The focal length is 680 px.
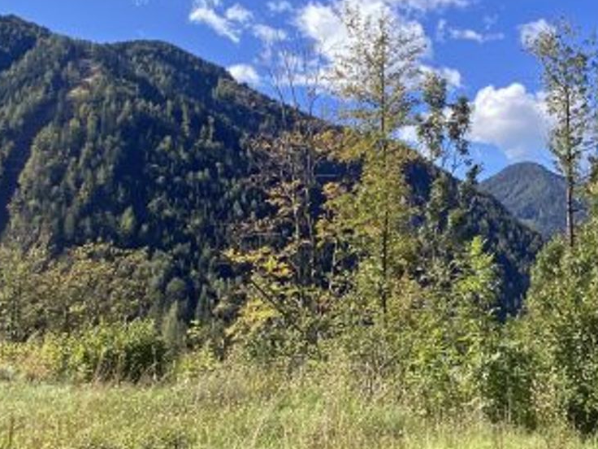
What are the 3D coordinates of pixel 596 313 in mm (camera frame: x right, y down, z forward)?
(3959, 1184, 8667)

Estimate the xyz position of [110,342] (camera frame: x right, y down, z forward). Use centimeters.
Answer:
(-296, 191, 1152)

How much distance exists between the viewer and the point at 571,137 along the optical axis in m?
24.6

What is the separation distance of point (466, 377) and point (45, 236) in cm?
2231

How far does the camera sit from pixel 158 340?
39.7ft

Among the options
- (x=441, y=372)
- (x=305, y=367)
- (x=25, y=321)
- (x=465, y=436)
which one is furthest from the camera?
(x=25, y=321)

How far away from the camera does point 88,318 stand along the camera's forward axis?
19000mm

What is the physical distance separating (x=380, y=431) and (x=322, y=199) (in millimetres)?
12236

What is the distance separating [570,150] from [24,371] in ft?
66.0

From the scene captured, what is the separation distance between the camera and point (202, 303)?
64573 mm

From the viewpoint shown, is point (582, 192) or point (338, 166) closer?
point (338, 166)

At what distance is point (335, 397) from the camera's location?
279 inches

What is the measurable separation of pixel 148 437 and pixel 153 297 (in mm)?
27748

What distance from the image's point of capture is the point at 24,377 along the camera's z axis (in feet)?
37.6

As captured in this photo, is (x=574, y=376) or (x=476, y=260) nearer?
(x=574, y=376)

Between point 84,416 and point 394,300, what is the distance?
23.6 feet

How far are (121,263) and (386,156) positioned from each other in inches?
683

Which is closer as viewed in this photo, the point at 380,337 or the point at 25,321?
the point at 380,337

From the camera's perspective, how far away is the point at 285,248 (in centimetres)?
1630

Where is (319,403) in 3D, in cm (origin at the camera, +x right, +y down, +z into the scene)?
(25, 186, 716)

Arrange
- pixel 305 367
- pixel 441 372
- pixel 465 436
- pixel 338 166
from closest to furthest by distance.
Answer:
pixel 465 436 < pixel 441 372 < pixel 305 367 < pixel 338 166

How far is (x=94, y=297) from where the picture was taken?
2483cm

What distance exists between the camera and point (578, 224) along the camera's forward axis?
2479 centimetres
